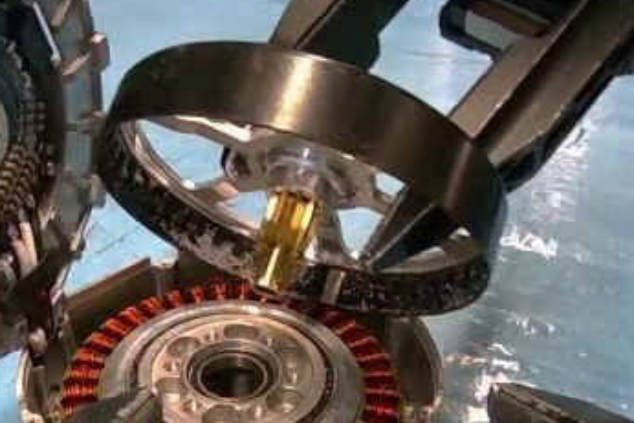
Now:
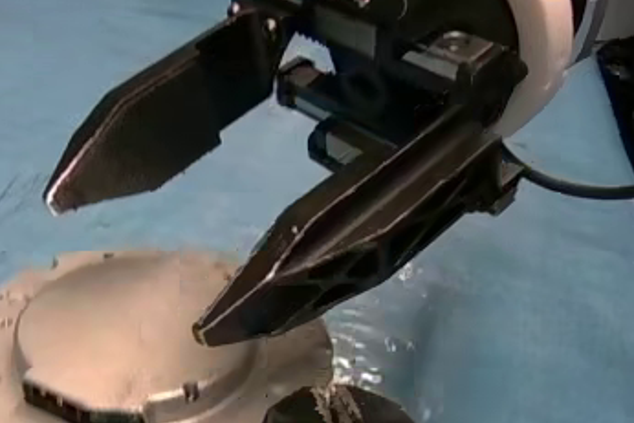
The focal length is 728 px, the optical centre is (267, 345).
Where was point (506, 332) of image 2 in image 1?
out of view
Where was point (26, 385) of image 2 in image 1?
moved
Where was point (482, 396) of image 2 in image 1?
out of view
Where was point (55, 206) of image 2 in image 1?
moved
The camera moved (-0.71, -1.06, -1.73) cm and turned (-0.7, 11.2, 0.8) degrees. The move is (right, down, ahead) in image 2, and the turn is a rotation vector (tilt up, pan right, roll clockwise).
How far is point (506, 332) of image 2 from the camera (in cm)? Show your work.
In image 1: out of view, so can't triangulate
Estimated depth ≈ 27.0 cm
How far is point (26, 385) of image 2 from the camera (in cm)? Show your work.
In image 1: it moved, so can't triangulate
Estimated depth ≈ 14.9 cm
